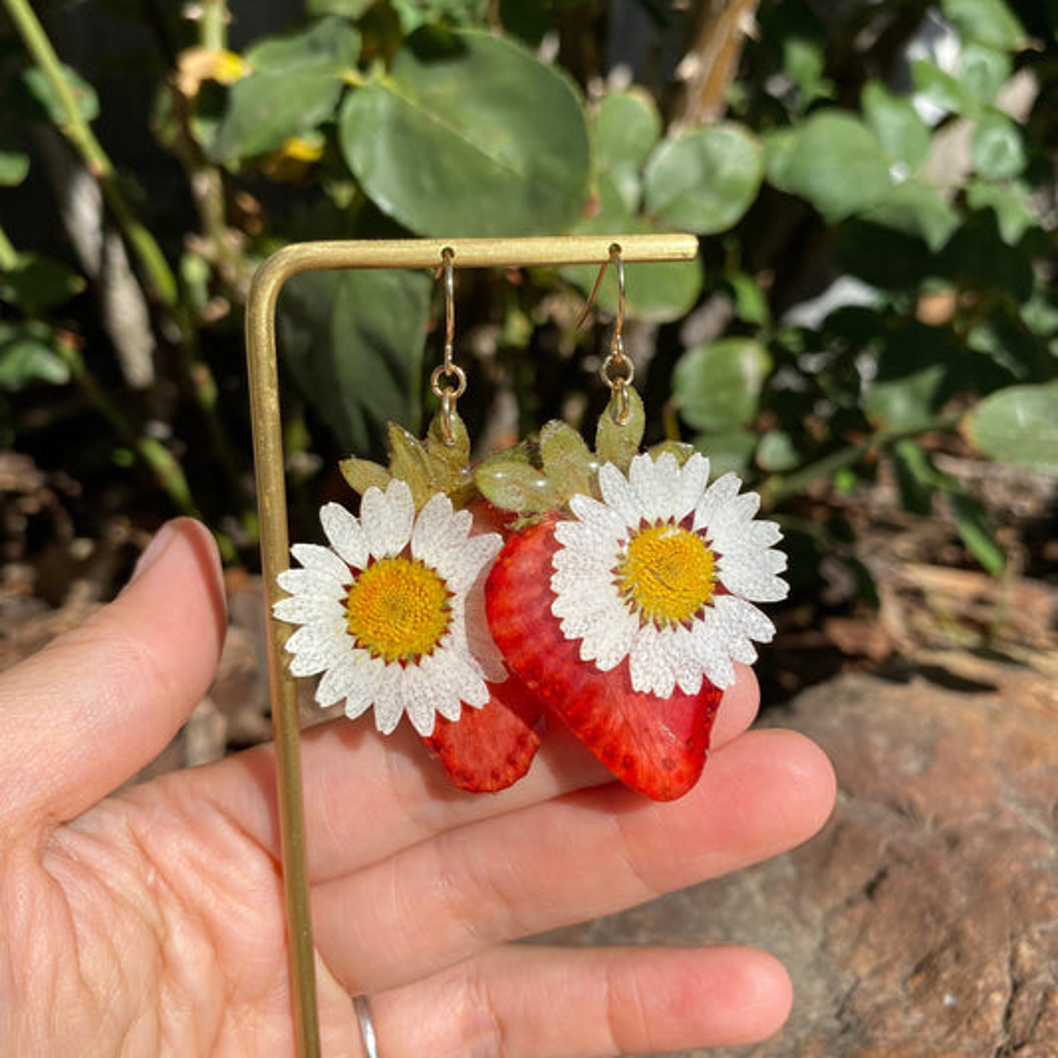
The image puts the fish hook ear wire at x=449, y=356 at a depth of 246 mm.
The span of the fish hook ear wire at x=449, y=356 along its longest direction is 27 mm.
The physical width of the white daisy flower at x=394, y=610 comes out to 34 mm.
